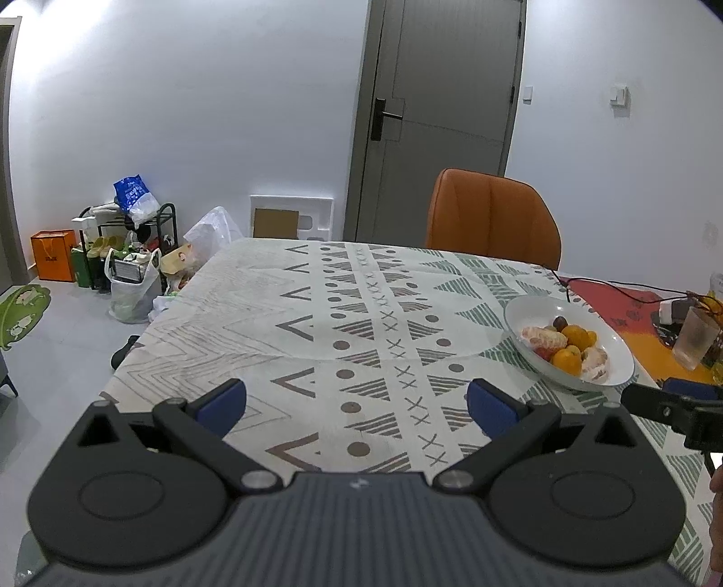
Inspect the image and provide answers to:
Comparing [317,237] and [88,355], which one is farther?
[317,237]

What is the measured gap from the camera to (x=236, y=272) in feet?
1.62

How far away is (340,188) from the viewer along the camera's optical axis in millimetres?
1725

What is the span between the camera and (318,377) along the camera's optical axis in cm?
32.5

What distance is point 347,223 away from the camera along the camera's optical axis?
1819mm

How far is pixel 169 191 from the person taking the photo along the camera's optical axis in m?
1.63

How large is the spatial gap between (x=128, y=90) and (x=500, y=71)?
211.4cm

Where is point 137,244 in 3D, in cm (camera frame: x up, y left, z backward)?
(31.7, 122.1, -154.2)

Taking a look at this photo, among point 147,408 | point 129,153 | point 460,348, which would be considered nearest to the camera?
point 147,408

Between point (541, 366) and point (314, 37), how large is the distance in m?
1.77

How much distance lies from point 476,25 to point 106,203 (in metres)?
2.35

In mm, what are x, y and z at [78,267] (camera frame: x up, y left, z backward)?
(213, 1776, -1569)

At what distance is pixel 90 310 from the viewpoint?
147.9 centimetres

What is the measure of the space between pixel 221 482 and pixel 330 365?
0.29 metres

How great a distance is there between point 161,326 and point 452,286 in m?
0.43

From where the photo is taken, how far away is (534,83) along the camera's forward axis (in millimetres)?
1313

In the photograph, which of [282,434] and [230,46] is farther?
[230,46]

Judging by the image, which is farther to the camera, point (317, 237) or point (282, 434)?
point (317, 237)

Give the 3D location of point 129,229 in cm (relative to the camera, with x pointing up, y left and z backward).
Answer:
(41.1, 129.8, -155.3)

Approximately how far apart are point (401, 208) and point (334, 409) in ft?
5.42

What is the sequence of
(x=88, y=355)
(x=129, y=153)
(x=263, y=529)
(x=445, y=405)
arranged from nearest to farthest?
(x=263, y=529)
(x=445, y=405)
(x=88, y=355)
(x=129, y=153)

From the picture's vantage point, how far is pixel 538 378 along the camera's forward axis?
0.35 m

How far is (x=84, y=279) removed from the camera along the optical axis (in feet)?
5.28
